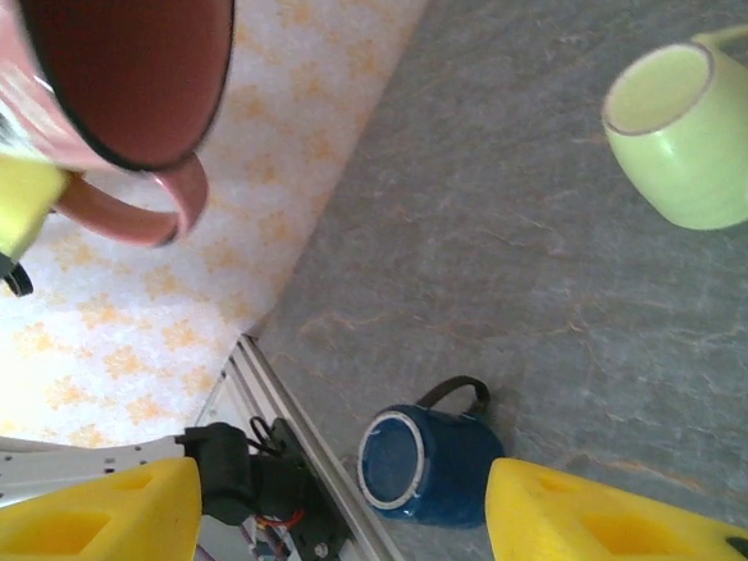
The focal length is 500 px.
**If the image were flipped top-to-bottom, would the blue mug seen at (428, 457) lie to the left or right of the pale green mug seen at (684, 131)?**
Left.

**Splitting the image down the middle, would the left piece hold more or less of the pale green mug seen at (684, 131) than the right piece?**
Less.

